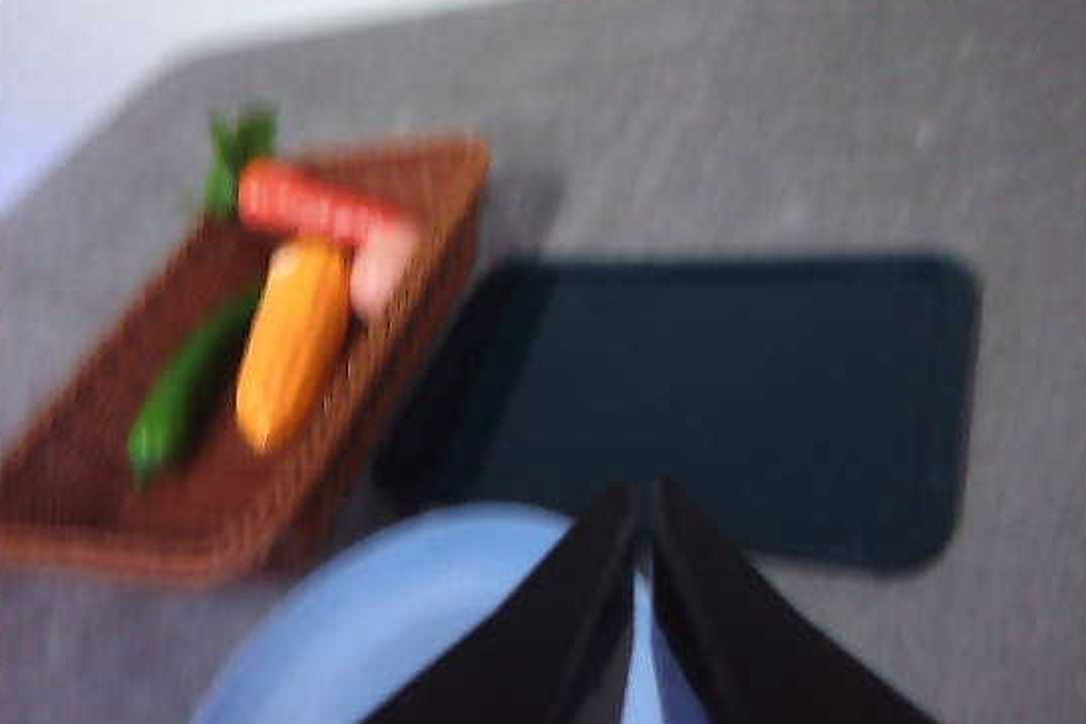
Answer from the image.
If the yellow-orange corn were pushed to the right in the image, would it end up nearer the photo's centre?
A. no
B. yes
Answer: B
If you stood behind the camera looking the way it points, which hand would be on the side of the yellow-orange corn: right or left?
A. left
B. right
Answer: A
